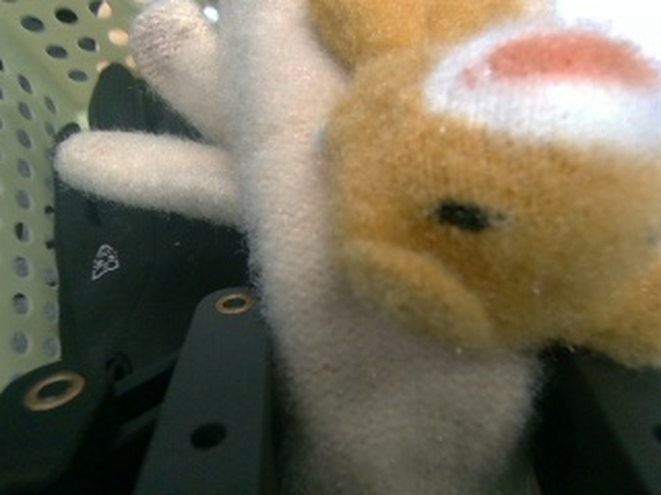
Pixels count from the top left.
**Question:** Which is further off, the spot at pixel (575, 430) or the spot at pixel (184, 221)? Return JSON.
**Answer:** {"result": "spot at pixel (184, 221)"}

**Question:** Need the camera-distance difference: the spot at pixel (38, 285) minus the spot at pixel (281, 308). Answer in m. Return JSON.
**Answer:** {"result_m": 0.110}

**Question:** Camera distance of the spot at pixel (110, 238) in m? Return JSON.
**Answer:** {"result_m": 0.184}

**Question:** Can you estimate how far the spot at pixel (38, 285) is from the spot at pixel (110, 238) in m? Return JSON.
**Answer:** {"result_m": 0.035}

